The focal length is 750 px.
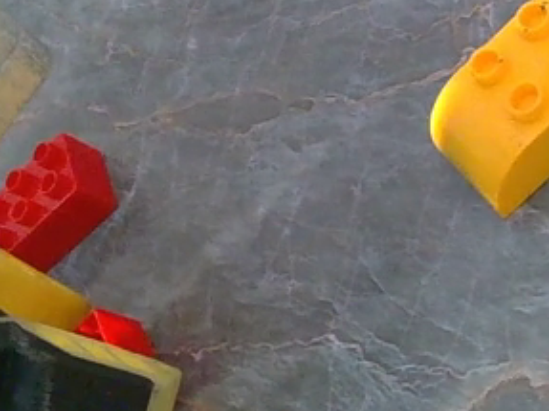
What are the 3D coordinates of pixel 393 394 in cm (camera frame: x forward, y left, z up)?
(18.9, -3.1, -4.9)

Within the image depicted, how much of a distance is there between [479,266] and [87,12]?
0.783ft

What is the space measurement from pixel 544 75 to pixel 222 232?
11.8cm

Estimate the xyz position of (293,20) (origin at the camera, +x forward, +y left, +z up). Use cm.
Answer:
(26.8, -0.8, 6.5)

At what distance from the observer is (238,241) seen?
9.58 inches

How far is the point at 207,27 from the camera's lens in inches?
11.63

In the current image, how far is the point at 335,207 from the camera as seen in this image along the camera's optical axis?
8.84 inches

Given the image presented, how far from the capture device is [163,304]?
10.00 inches

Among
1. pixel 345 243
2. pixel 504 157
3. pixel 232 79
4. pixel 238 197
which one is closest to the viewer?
pixel 504 157

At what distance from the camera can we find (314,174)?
0.234 m

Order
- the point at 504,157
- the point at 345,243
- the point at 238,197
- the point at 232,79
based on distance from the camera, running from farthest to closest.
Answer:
the point at 232,79 → the point at 238,197 → the point at 345,243 → the point at 504,157

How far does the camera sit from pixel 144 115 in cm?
30.0

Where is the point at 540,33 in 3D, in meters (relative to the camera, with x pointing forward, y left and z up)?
(0.176, -0.065, 0.042)

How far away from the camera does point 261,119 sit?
0.847 feet

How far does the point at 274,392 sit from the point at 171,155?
10.4 cm

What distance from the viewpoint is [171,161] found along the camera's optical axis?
279mm

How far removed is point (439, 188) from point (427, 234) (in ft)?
0.044

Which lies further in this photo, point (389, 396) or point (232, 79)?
point (232, 79)

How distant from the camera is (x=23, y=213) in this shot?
0.925 feet

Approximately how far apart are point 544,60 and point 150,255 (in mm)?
151

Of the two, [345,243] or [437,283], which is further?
[345,243]

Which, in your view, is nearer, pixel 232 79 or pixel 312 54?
pixel 312 54

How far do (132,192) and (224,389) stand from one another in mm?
93
